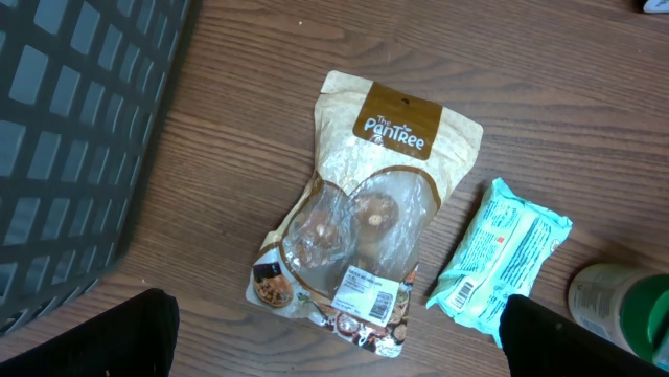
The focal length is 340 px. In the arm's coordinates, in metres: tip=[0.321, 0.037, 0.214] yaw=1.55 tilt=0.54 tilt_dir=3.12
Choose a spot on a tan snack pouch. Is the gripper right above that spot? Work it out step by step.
Tan snack pouch: pixel (332, 273)
Going straight down, the gripper lands at: (334, 248)
Error right in the image ≈ -0.001 m
Error up in the image ≈ -0.021 m
Image right, in the arm's axes = (cos(yaw), sin(yaw)) = (cos(1.55), sin(1.55)) = (0.021, 1.000)
Image up, in the arm's axes = (-sin(yaw), cos(yaw)) = (-1.000, 0.021)
Move = error right × image right + error up × image up = -0.001 × (0.021, 1.000) + (-0.021) × (-1.000, 0.021) = (0.021, -0.001) m
New position = tip + move = (0.321, 0.037) + (0.021, -0.001) = (0.342, 0.036) m
Distance to move = √(0.021² + (-0.001)²) = 0.021 m
Lined up (within 0.02 m)? 0.021 ≥ 0.02, so no
